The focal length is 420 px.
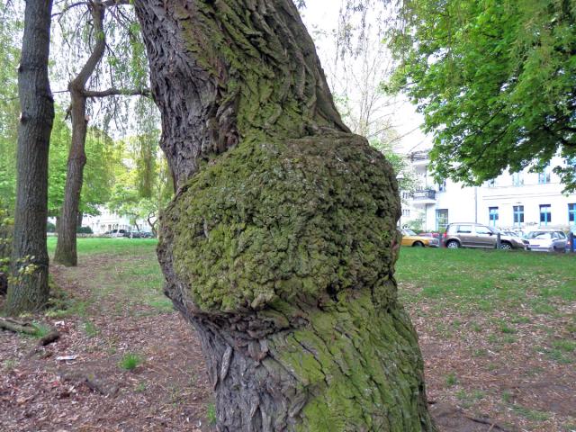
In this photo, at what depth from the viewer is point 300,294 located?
166cm

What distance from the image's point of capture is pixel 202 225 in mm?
1829

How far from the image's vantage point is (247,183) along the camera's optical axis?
1.79 meters

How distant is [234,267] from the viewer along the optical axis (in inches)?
65.8

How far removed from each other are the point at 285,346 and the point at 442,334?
4.13 meters

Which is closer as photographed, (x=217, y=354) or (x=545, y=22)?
(x=217, y=354)

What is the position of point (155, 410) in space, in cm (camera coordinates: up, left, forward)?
(-148, 101, 319)

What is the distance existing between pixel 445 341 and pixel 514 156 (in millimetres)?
10709

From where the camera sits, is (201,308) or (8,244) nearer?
(201,308)

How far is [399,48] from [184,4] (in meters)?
2.34

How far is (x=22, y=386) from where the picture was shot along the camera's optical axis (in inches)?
144

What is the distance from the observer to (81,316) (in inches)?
232

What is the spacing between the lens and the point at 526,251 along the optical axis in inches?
588

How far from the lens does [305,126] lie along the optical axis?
6.80 feet

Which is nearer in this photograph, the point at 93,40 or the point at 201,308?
the point at 201,308

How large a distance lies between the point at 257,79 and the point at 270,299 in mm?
1150

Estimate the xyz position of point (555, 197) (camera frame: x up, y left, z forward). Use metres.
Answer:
(1.38, -20.05, 31.50)

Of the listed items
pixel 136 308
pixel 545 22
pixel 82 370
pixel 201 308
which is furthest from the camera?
pixel 136 308

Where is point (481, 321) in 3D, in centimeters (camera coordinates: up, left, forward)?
(-141, -258, 562)

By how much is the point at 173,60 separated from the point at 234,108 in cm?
42

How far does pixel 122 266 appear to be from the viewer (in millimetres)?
10750

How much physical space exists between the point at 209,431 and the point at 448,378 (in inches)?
88.2

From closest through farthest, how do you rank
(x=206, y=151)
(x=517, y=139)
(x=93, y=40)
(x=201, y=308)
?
(x=201, y=308)
(x=206, y=151)
(x=93, y=40)
(x=517, y=139)
